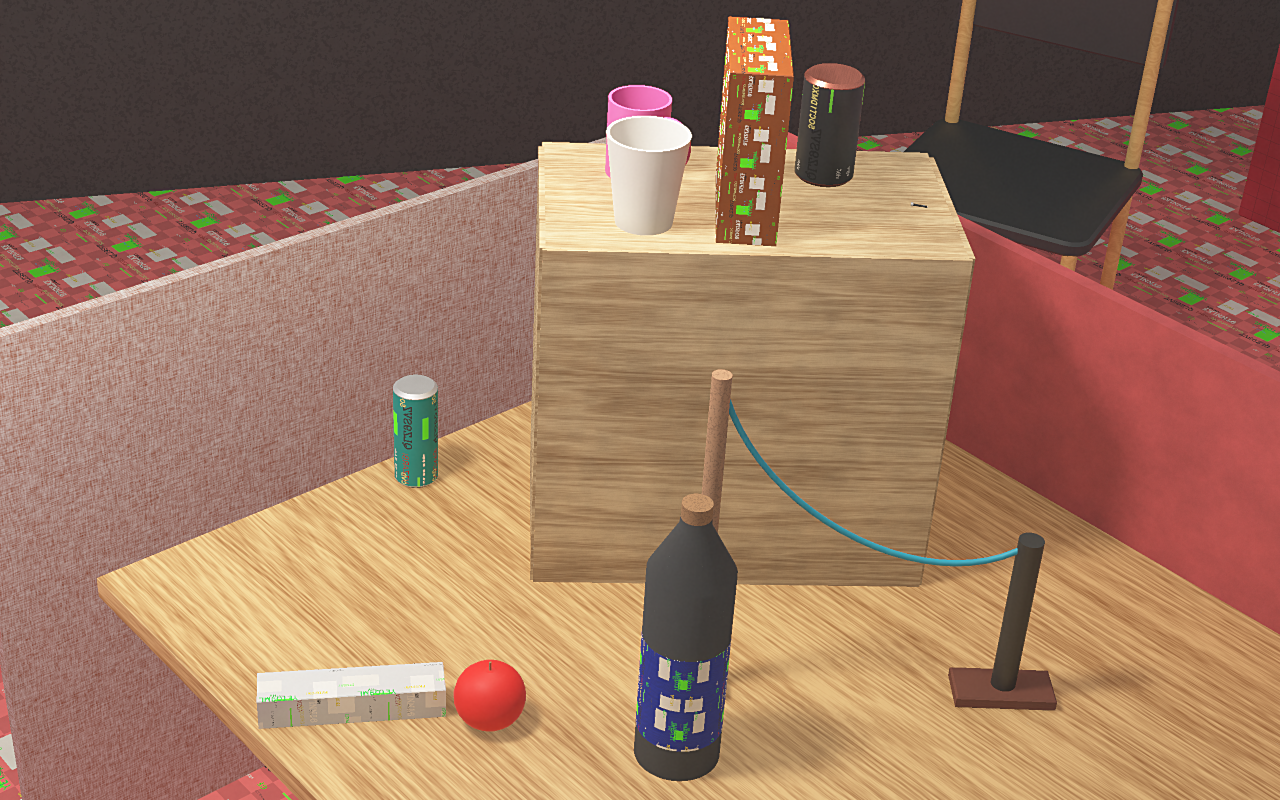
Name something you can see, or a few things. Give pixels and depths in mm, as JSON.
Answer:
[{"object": "cup", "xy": [646, 172], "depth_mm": 1952}]

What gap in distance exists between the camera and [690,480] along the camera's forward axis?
83.64 inches

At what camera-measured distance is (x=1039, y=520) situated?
234.6cm

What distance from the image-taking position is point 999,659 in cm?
203.2

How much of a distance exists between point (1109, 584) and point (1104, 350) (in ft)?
0.896

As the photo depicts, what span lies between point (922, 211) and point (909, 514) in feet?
1.124

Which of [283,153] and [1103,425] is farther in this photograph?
[283,153]

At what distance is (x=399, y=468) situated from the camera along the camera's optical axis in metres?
2.322

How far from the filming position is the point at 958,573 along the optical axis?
224.6 cm

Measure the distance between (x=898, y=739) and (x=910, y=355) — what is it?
0.404 meters

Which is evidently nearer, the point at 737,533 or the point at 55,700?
the point at 737,533

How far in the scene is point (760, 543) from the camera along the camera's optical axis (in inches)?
85.66

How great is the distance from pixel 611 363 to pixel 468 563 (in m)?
0.331

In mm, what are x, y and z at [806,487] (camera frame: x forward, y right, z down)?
(2137, 185, 97)

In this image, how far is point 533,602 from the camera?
2158 millimetres

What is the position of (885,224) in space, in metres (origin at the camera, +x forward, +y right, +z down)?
(2.053, 0.262, -0.187)

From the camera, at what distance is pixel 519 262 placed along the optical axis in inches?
110.39

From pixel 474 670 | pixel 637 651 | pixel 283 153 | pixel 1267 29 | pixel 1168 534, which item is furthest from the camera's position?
pixel 1267 29
